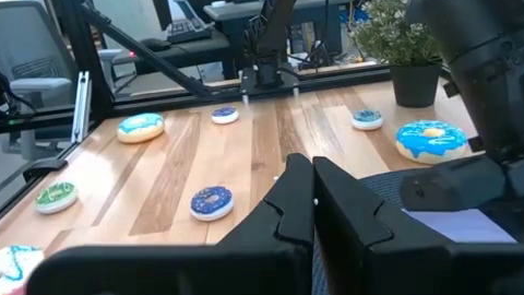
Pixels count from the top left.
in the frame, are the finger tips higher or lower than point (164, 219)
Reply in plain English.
In the frame, the finger tips appear higher than point (164, 219).
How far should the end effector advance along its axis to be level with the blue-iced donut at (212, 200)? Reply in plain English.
240 millimeters in the pointing direction.
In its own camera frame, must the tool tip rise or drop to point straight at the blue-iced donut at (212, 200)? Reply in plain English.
Down, in the image.
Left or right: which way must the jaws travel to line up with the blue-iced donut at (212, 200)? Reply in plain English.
It's left for the blue-iced donut at (212, 200).
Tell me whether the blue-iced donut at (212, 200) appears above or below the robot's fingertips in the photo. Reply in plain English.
In the photo, the blue-iced donut at (212, 200) is below the robot's fingertips.
